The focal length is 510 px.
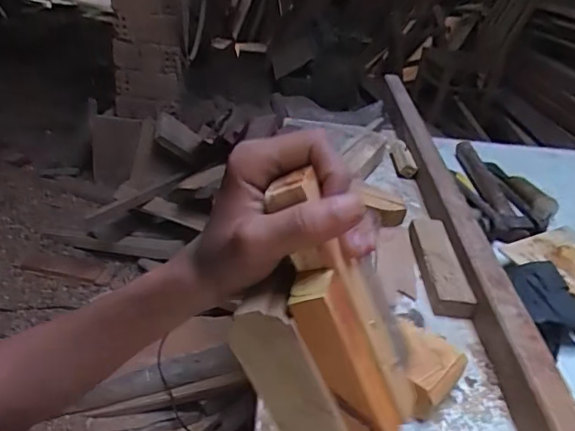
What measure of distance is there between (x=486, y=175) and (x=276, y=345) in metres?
0.804

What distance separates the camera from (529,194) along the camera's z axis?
822 mm

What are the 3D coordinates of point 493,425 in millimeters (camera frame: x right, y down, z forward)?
(185, 189, 458)

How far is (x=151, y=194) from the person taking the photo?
1.781m

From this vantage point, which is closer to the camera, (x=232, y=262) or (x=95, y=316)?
(x=232, y=262)

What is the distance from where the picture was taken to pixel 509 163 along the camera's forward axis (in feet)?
3.489

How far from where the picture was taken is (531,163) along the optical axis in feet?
3.469

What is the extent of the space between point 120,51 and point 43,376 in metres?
2.339

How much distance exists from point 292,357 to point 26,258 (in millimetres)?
1800

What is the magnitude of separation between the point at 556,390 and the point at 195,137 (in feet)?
5.624

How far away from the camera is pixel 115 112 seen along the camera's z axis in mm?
2274

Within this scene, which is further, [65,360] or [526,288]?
[526,288]

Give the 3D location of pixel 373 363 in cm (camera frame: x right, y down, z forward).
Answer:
(4.3, 7.5, 25.7)

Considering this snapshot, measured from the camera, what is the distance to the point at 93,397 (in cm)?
121.4

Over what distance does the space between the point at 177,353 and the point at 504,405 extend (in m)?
0.942

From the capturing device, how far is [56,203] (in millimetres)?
2118

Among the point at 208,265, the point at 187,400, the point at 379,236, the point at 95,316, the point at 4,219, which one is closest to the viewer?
the point at 208,265

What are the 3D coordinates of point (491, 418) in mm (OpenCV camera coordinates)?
(186, 186, 465)

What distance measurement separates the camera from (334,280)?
241mm

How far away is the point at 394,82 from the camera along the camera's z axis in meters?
1.219

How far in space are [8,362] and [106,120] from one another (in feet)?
6.672

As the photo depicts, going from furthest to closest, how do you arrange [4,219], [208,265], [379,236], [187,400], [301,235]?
[4,219], [187,400], [379,236], [208,265], [301,235]

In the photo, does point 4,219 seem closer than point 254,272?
No
